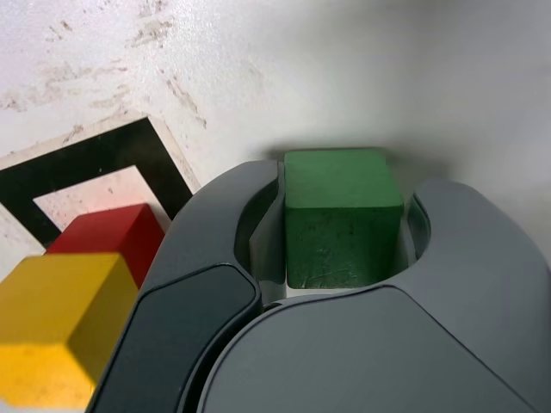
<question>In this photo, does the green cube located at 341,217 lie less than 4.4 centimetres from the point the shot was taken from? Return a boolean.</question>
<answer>False</answer>
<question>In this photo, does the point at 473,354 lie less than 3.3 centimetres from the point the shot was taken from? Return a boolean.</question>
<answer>False</answer>
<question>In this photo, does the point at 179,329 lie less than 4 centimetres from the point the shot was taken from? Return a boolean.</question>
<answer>False</answer>
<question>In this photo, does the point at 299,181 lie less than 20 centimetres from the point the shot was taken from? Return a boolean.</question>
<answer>True</answer>
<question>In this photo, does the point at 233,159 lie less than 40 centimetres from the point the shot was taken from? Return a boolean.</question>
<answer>True</answer>
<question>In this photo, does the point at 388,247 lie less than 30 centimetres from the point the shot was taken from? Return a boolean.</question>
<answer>True</answer>
